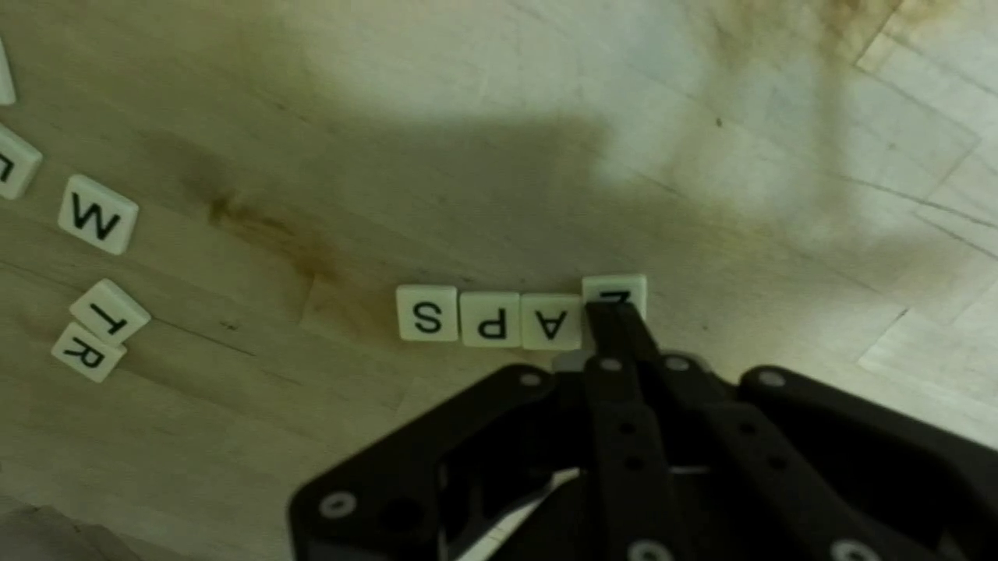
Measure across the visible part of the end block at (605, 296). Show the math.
Physical span ~ 1.9 cm
Endpoints: (582, 296), (646, 296)
Apparent span = 646 - 582 = 64 px
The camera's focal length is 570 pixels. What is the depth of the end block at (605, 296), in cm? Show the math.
Depth = focal length * physical span / apparent span = 570 * 1.9 / 64 = 16.9 cm
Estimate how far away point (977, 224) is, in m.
0.157
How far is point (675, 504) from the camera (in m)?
0.077
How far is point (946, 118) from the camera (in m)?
0.144
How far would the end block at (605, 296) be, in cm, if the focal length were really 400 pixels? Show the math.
Depth = focal length * physical span / apparent span = 400 * 1.9 / 64 = 11.9 cm
